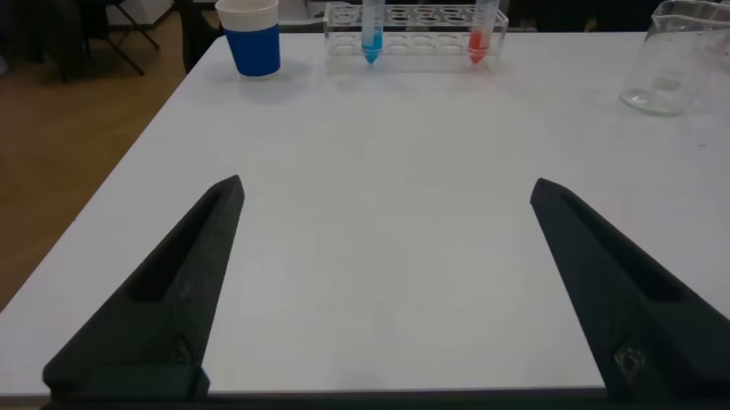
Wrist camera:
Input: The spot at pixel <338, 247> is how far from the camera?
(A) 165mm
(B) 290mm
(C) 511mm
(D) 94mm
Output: B
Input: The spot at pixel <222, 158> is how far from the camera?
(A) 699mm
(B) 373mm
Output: B
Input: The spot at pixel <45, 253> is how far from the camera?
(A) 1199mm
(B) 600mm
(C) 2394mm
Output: A
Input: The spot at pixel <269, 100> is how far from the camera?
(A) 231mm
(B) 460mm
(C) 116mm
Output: B
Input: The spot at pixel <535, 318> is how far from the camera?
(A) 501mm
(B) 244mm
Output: B
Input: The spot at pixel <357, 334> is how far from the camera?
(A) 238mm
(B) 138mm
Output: A
